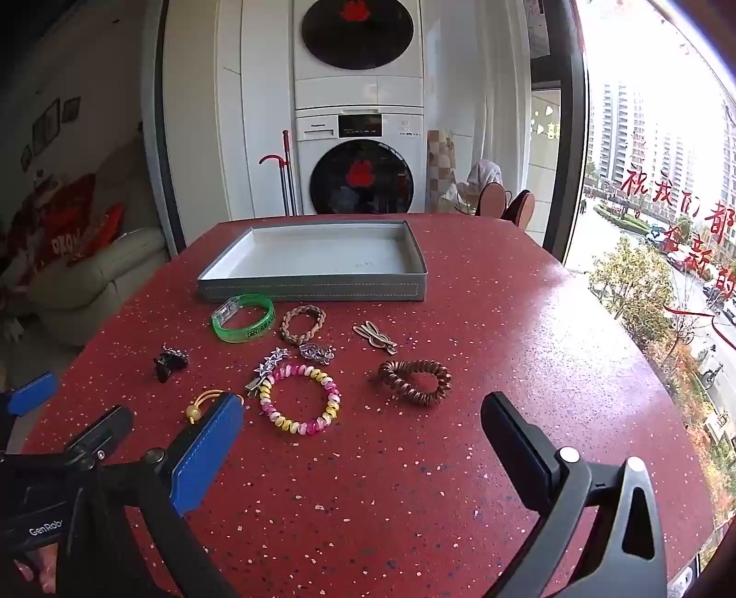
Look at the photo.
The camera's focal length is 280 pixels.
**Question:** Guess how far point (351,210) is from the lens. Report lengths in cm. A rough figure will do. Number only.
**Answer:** 131

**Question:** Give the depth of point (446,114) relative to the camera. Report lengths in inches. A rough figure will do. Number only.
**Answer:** 45

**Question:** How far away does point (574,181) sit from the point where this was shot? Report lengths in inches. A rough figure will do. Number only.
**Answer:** 30

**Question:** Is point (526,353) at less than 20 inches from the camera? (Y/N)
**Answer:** Y

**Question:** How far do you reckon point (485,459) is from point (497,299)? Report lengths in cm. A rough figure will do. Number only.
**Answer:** 22

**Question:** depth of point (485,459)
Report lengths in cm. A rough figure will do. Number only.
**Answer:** 17

